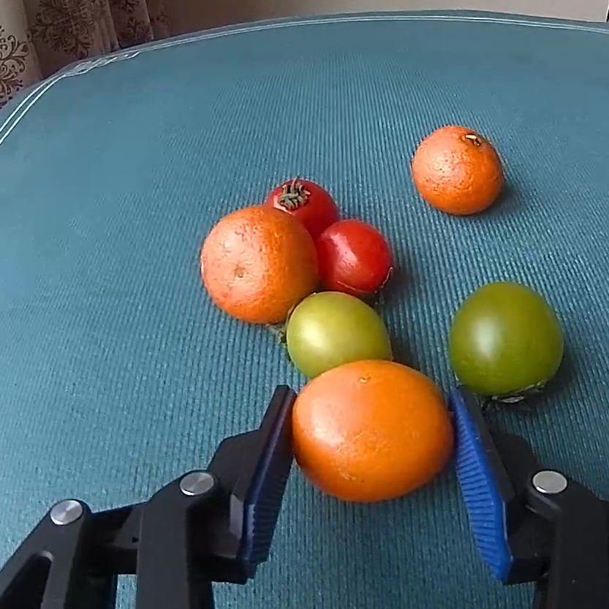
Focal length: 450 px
Depth comparison of the smaller orange near <457, 171> and the big green tomato near <506, 343>: the farther is the smaller orange.
In camera coordinates, the smooth orange fruit near <372, 425> has a depth of 10.0 centimeters.
A straight line from the smaller orange near <457, 171> to the big green tomato near <506, 343> would be 8.2 centimeters long.
The smooth orange fruit near <372, 425> is roughly 3.9 centimeters across.
